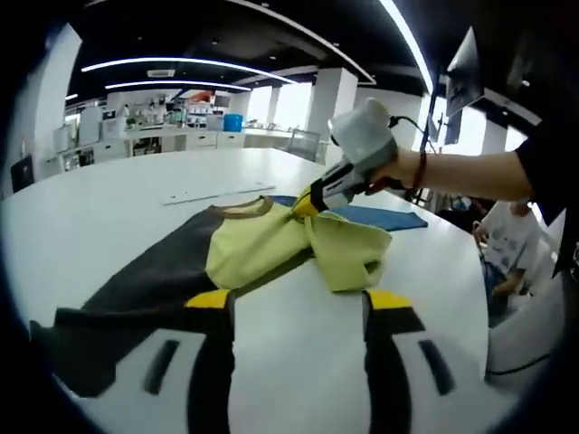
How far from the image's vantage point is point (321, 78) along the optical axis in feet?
13.311

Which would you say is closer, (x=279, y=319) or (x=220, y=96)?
(x=279, y=319)

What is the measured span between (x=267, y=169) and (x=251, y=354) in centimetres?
61.8

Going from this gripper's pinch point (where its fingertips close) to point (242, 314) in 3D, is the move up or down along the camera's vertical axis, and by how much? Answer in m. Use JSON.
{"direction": "down", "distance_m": 0.050}

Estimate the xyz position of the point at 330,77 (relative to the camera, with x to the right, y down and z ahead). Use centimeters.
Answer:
(86.3, -338.2, 387.7)

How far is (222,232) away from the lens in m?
0.273

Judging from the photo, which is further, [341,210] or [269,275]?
[341,210]

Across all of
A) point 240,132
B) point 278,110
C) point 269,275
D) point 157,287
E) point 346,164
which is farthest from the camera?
point 278,110

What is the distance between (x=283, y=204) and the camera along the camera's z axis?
1.327 feet

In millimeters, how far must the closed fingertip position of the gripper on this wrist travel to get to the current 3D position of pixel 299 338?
73

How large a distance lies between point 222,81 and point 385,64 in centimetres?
562.6

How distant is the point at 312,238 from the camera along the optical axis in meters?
0.271

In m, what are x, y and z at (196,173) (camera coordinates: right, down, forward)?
(-0.303, -0.118, 0.517)

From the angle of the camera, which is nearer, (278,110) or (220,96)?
(220,96)

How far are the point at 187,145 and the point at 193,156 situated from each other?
155.0 centimetres

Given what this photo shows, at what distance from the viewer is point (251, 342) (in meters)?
0.137

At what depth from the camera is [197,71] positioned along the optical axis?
4.444 m

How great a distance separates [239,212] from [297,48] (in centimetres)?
457.6

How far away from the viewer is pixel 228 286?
18.2 cm

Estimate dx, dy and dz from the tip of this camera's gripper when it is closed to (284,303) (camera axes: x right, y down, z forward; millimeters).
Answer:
(-10, 46, 61)

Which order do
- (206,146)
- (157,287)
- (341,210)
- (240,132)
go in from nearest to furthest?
(157,287), (341,210), (206,146), (240,132)

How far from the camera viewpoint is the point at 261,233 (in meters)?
0.284

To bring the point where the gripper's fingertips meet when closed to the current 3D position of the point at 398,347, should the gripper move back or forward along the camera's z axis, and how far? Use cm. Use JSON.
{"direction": "back", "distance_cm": 7.1}

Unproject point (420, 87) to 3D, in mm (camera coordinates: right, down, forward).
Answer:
(3129, -3147, 3273)

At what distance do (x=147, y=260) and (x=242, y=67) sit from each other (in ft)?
19.611

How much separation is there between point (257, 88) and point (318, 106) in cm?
353.0

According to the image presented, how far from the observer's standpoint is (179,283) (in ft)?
0.554
